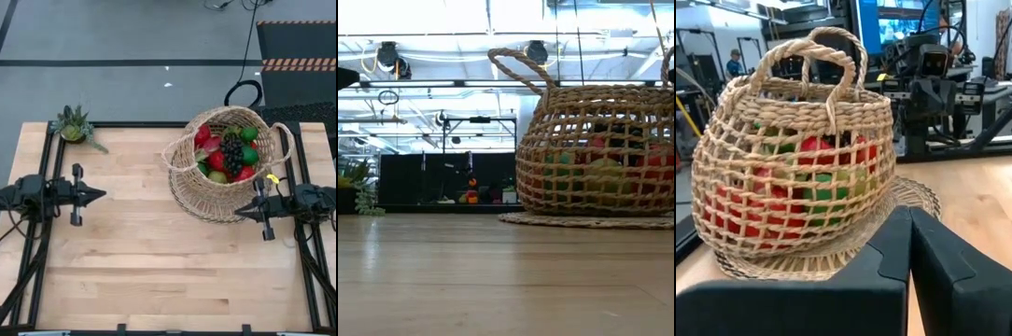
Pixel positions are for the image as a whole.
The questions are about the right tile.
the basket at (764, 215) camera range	35.9 centimetres
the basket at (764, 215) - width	29.0 centimetres
